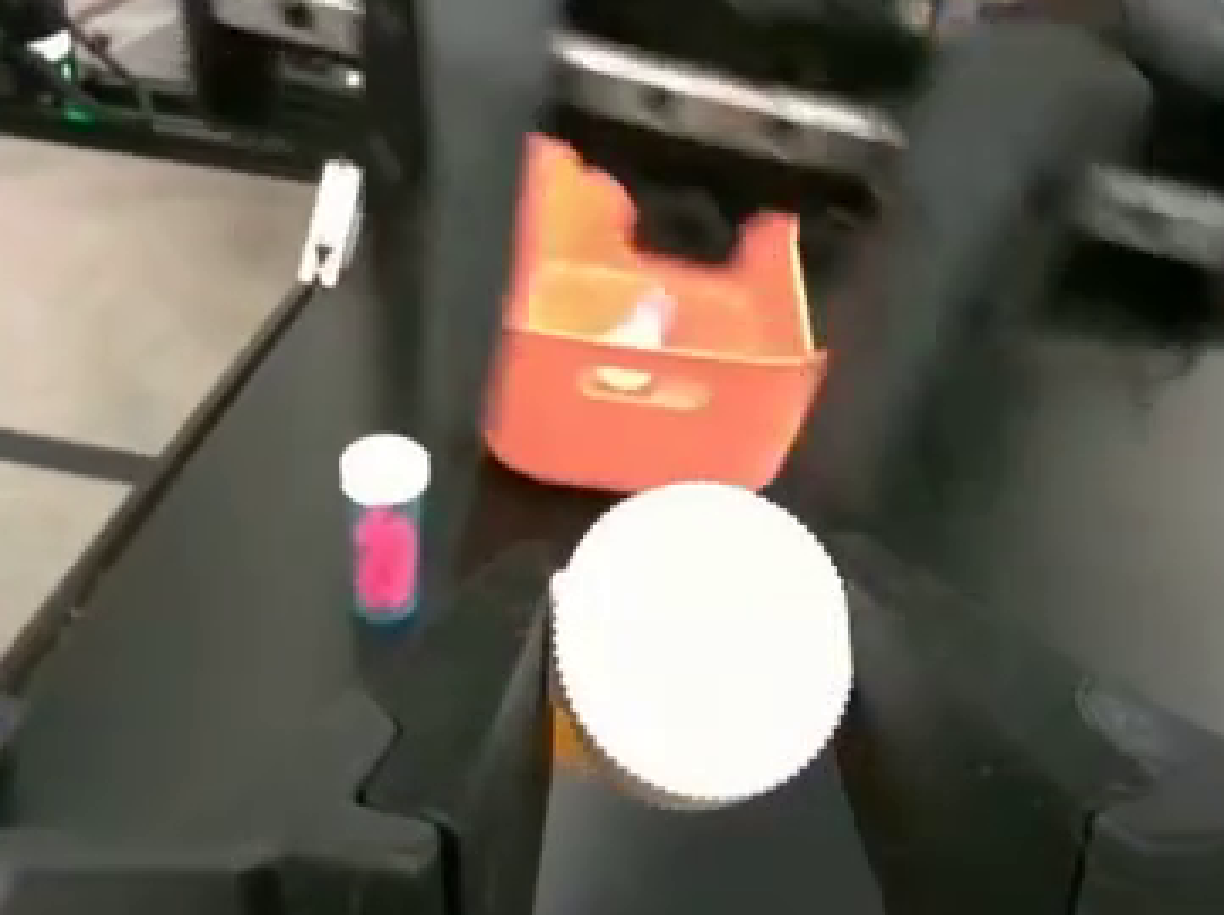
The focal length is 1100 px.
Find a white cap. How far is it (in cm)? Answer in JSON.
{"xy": [696, 591], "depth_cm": 8.5}
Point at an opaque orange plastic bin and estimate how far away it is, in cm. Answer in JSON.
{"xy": [622, 415], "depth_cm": 40.0}
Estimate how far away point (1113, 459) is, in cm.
50.0
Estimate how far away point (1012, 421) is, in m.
0.514
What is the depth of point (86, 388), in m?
1.859
